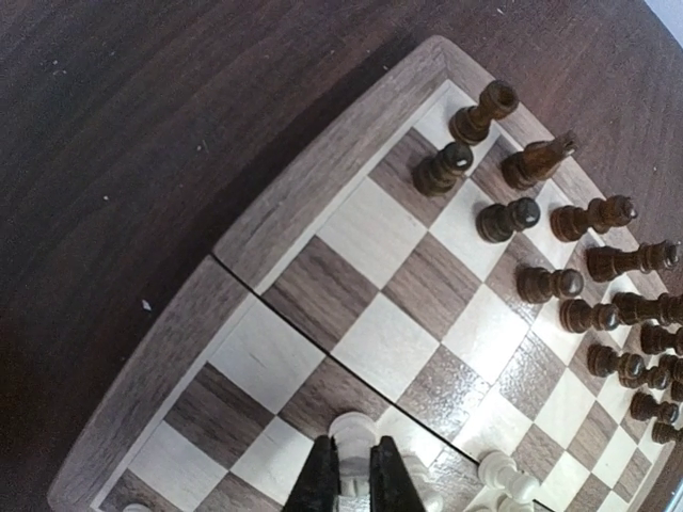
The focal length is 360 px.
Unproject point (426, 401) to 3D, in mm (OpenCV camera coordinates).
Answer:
(28, 51, 127)

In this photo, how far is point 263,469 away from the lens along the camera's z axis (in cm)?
11.5

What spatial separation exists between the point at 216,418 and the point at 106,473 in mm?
58

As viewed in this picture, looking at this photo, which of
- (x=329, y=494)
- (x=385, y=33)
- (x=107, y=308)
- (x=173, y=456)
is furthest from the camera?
(x=385, y=33)

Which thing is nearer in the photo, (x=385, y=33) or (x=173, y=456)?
(x=173, y=456)

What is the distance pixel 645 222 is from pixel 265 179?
0.794ft

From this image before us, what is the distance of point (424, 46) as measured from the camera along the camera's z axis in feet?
0.462

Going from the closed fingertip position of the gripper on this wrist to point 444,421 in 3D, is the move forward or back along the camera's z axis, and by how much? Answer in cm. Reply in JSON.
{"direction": "forward", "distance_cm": 3.5}

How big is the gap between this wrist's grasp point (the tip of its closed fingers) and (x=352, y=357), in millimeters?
37

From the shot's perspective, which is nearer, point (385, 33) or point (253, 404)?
point (253, 404)

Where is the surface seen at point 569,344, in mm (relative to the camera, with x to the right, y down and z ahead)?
(99, 35, 141)

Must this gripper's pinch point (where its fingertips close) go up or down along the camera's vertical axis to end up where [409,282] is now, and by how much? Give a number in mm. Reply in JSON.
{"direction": "up", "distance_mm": 47}

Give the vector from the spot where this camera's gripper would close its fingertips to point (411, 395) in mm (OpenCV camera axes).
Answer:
(21, -5, 33)

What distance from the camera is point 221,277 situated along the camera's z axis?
118mm

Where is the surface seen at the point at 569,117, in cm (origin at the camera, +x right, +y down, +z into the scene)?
(13.6, -9.2, 18.3)

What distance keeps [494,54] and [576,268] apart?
0.433ft

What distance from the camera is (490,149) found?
14.1cm

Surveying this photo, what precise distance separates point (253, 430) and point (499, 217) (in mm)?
119

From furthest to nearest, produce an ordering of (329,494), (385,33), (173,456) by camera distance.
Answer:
(385,33), (173,456), (329,494)

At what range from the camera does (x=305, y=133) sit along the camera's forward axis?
15.4cm

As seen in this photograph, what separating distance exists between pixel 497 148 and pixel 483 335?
79mm

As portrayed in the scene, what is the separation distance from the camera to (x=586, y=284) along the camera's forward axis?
0.145m

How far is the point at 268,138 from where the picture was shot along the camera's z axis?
15.1cm

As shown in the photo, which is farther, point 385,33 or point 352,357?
point 385,33

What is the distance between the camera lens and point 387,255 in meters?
0.129

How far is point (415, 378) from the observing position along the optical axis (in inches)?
5.00

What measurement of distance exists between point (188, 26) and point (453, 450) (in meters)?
0.239
